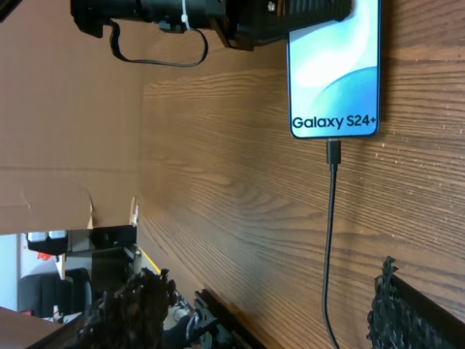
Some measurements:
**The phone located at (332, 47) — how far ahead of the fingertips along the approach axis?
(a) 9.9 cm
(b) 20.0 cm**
b

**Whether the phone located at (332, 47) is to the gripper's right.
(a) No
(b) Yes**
b

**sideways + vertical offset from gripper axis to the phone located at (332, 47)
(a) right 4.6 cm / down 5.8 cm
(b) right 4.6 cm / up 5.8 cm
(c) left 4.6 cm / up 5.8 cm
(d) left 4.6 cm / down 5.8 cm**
b

